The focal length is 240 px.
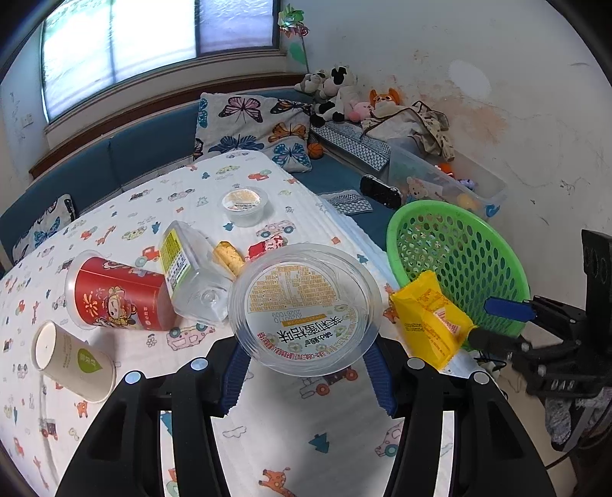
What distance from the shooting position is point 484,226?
1.107ft

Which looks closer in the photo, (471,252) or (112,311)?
(112,311)

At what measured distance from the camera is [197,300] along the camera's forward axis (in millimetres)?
163

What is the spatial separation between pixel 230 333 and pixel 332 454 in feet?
0.481

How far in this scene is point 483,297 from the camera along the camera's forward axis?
1.163ft

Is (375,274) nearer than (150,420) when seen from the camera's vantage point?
No

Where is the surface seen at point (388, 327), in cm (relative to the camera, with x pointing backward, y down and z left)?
(-22.0, 6.7, -8.3)

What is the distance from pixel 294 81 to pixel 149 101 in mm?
959

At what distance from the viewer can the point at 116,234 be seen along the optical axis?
1.007 feet

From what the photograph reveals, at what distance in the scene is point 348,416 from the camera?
0.163m

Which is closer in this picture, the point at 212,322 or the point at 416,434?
the point at 416,434

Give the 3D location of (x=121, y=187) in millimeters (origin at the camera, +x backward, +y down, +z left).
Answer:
(-887, -373, 935)

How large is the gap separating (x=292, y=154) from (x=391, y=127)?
18.60 inches

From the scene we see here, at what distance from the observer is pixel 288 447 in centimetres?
14.5

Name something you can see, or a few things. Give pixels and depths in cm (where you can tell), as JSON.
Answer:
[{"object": "paper cup", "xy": [72, 361]}, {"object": "red cup", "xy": [118, 294], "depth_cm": 16.4}, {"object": "green perforated basket", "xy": [459, 260], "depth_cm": 40.3}, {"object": "small lidded cup", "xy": [244, 204], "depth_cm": 30.4}, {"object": "clear round plastic cup", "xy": [304, 306]}, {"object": "printed tablecloth", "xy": [267, 439], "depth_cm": 14.8}]

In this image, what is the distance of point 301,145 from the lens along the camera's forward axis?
1070 millimetres

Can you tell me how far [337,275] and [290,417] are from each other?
0.136 m

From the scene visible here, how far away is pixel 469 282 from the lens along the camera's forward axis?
0.392 meters
